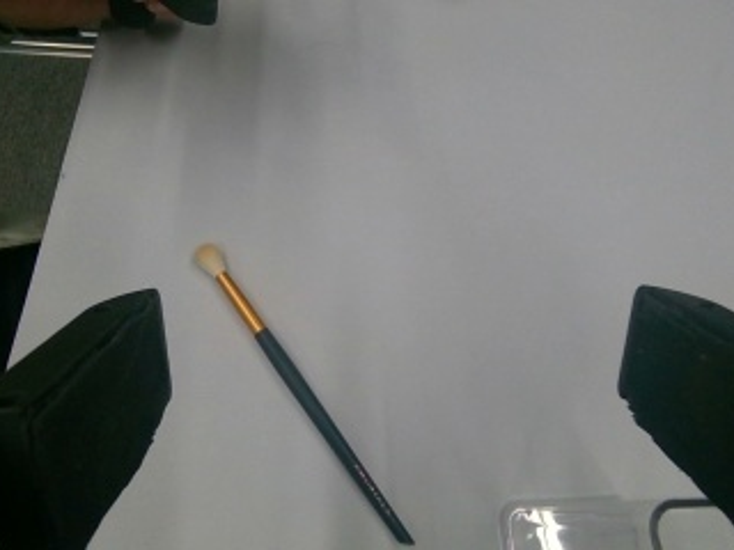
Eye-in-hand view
Depth estimate for the spot at pixel column 267, row 134, please.
27.8 cm.
Give me the range from the camera to the brush near column 297, row 381. Write "absent" for anything that's not in the picture.
21.9 cm.
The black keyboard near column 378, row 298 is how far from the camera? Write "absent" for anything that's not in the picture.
absent
